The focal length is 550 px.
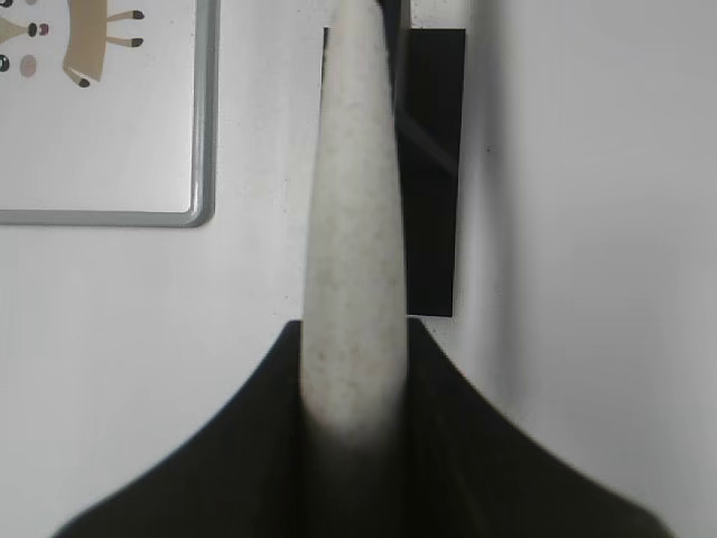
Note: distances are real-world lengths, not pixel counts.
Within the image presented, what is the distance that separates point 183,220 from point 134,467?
144 mm

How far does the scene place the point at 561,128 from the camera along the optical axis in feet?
0.964

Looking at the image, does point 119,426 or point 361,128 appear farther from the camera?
point 119,426

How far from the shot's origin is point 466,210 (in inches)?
11.74

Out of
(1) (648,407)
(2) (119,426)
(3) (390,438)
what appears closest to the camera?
(3) (390,438)

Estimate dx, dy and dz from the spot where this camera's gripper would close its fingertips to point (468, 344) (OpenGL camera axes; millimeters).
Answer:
(59, -26, -176)

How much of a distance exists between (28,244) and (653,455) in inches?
14.33

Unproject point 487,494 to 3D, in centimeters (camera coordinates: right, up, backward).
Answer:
(1.4, -2.7, -6.2)

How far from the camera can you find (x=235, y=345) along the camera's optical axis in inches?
12.22

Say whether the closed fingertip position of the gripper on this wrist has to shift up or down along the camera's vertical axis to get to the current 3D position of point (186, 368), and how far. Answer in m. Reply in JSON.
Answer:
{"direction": "down", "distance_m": 0.042}

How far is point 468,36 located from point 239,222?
0.534 ft

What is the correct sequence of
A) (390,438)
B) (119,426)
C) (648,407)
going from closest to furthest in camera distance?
(390,438) → (648,407) → (119,426)

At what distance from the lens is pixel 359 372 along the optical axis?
9.0 centimetres

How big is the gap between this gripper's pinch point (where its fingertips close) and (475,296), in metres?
0.187

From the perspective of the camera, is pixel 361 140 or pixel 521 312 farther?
pixel 521 312

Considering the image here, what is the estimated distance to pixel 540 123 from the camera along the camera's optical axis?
0.967 ft

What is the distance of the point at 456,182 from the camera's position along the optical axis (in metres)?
0.296

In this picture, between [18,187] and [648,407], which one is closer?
[648,407]

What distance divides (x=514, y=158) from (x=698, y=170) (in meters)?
0.092

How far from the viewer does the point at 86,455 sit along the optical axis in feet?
1.045

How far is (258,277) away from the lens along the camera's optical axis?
0.310 m

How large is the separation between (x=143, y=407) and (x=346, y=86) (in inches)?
10.80

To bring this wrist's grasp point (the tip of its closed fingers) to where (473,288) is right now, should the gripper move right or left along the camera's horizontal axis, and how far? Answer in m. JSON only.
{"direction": "right", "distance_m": 0.062}

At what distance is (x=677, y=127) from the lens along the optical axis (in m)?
0.288

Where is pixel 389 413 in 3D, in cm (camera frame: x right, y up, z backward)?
(0.5, -2.7, -9.1)

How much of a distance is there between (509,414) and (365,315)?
23.1cm

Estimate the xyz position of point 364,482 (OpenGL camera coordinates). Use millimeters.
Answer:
(1, -38, -90)
